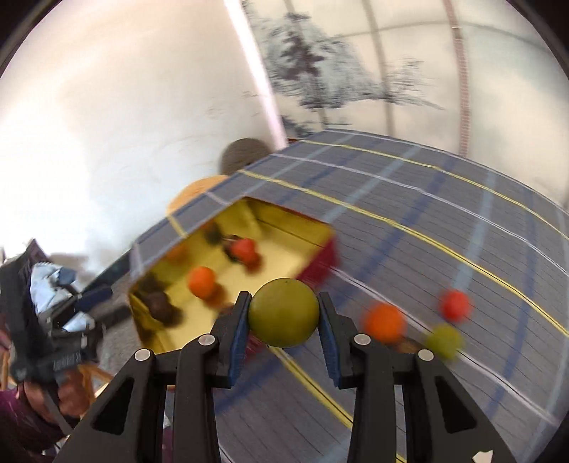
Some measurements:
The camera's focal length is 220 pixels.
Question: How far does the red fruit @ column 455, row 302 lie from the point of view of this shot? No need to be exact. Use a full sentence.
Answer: The estimated depth of the red fruit @ column 455, row 302 from the camera is 15 cm.

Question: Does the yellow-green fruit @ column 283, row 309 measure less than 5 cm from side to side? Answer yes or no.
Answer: Yes.

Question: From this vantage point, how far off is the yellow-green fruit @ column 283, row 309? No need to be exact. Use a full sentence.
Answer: In this image, the depth of the yellow-green fruit @ column 283, row 309 is roughly 10 cm.

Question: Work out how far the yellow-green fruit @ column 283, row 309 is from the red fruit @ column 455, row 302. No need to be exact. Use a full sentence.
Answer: The estimated distance from the red fruit @ column 455, row 302 to the yellow-green fruit @ column 283, row 309 is 17 cm.

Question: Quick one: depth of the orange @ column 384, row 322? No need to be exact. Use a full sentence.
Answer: The orange @ column 384, row 322 has a depth from the camera of 16 cm.

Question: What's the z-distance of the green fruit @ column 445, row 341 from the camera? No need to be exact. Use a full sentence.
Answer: From the lens, the green fruit @ column 445, row 341 is about 12 cm away.

